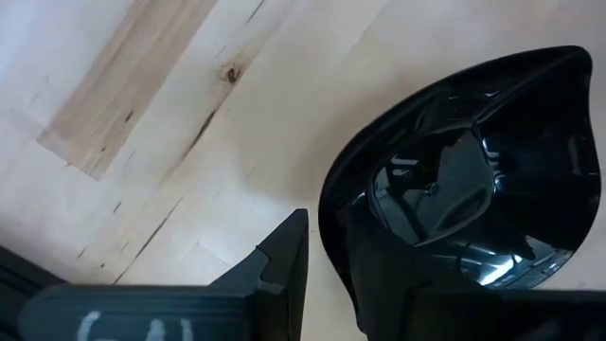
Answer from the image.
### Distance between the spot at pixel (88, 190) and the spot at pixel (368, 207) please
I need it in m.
~0.110 m.

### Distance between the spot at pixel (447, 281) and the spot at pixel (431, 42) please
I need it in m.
~0.083 m.

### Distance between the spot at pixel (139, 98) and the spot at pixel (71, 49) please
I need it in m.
~0.027 m.

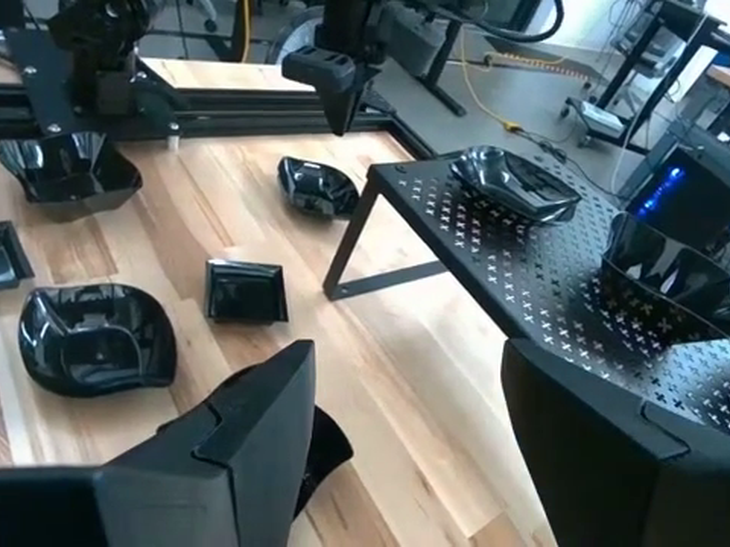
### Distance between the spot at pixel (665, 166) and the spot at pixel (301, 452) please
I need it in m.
~3.053 m.

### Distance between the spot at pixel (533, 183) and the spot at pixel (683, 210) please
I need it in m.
~2.677 m.

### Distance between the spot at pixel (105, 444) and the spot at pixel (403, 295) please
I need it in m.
~0.274 m.

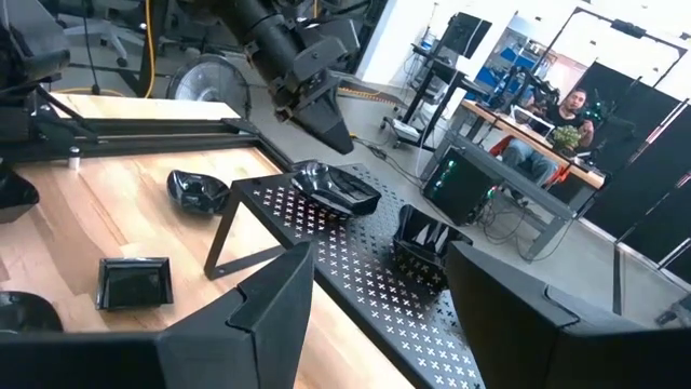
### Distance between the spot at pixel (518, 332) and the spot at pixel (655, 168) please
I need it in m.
~5.002 m.

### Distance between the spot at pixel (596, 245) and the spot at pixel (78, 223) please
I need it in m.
~4.761 m.

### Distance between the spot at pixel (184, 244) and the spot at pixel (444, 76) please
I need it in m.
~3.396 m.

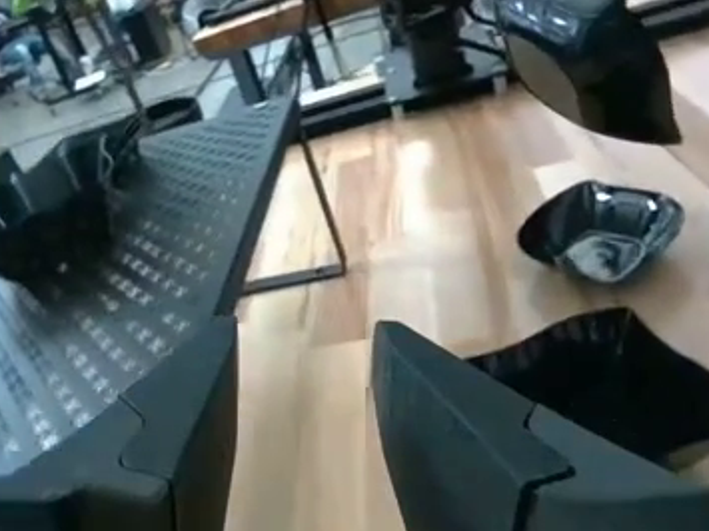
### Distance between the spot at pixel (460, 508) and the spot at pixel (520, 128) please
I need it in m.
~0.572 m.

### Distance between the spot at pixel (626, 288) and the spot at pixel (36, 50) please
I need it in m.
~4.381 m.

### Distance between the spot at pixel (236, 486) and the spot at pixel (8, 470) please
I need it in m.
~0.161 m.

